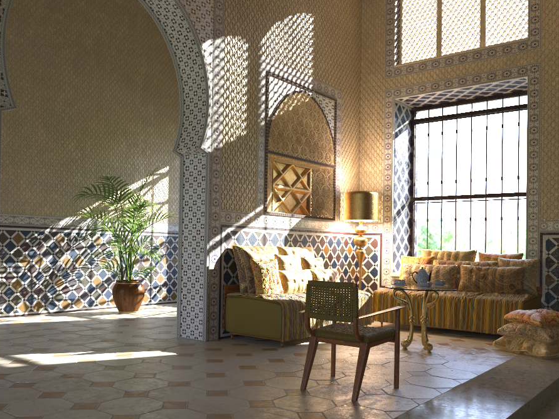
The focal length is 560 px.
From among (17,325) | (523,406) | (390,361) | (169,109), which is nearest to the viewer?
(523,406)

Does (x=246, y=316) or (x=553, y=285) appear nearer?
(x=246, y=316)

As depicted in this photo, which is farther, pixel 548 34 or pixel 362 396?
pixel 548 34

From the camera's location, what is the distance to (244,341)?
9.07 m

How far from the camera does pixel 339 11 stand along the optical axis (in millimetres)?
12626

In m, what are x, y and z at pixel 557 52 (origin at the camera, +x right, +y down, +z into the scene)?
(5.22, -2.95, 10.77)

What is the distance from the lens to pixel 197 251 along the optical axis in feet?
30.1

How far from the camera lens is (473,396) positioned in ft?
19.4

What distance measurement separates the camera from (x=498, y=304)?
385 inches

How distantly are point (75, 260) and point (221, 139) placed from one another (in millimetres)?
5559

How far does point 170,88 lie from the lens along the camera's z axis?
15.3m

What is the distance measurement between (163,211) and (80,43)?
4.59 meters

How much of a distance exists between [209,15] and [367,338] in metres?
6.12

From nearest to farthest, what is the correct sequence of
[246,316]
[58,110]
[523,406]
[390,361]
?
1. [523,406]
2. [390,361]
3. [246,316]
4. [58,110]

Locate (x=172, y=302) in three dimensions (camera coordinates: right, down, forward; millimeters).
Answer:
(-2944, 2555, 15059)

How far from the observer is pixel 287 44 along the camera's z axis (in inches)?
435

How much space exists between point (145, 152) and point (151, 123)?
32.2 inches

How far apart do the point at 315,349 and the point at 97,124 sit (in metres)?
9.40

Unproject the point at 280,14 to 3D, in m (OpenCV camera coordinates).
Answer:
(0.01, -3.72, 10.86)

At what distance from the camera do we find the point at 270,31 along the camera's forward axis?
10626 mm

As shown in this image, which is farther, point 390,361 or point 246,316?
point 246,316

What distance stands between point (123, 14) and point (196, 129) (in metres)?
6.54

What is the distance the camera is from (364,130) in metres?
13.2
